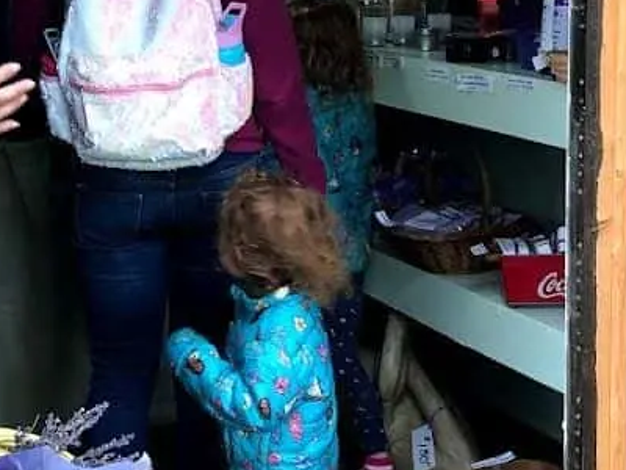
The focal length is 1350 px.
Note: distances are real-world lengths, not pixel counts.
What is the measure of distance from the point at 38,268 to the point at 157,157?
3.51ft

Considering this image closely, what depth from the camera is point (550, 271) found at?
312 centimetres

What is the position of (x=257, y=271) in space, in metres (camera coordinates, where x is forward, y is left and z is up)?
(2.49, 0.10, -0.07)

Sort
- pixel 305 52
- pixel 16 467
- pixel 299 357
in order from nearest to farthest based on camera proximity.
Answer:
pixel 16 467, pixel 299 357, pixel 305 52

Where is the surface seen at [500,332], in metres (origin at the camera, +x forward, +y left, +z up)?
(3.17, -0.44, -0.23)

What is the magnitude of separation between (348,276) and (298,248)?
20cm

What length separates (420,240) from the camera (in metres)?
3.43

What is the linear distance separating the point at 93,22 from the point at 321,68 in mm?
995

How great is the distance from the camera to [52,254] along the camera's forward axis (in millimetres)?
3570

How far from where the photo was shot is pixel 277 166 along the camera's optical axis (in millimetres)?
2816

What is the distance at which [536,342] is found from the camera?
3.05 meters

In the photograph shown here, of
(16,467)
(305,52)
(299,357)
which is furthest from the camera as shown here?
(305,52)

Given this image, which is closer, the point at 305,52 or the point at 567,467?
the point at 567,467

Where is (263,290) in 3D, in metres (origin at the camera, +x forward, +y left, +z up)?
(2.52, 0.09, -0.10)

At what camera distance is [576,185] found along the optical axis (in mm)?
1936

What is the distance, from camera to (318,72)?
3.41 m

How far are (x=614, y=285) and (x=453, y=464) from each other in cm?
175

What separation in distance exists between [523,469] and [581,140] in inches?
63.3

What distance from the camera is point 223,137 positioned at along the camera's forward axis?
2611 mm

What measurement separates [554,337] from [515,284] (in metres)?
0.20

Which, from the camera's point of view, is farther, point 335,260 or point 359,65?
point 359,65

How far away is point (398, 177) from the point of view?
375 cm

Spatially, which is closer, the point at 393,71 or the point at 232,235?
the point at 232,235
